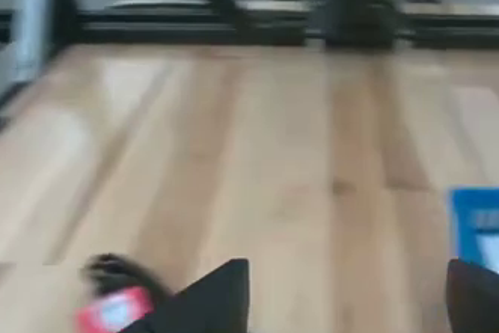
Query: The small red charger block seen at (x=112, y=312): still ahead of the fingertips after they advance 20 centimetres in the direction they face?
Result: no
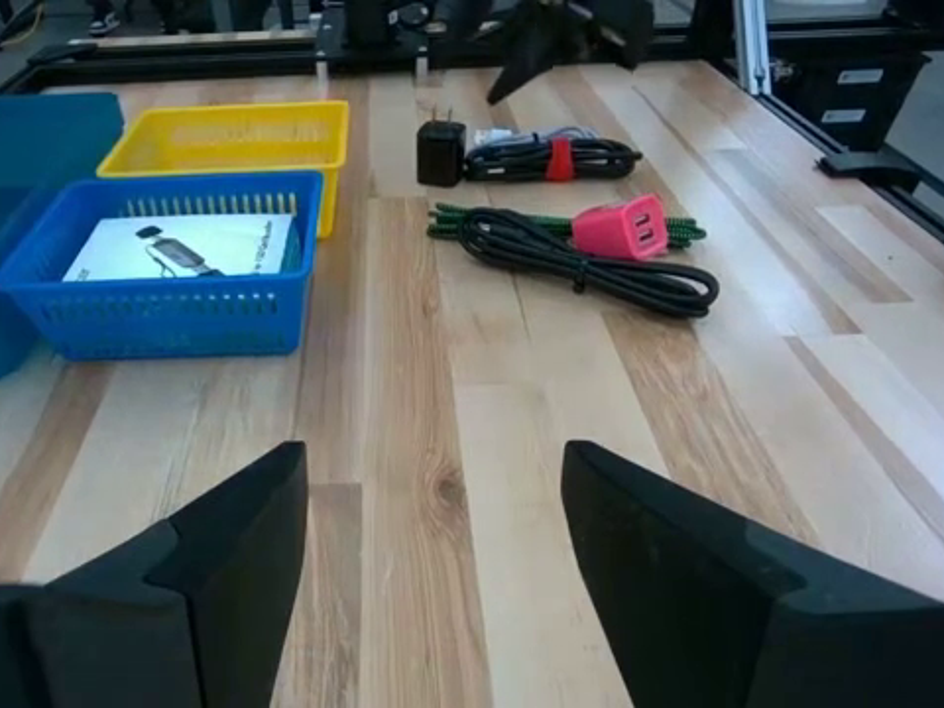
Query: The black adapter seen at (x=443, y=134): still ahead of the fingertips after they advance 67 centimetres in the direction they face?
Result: no
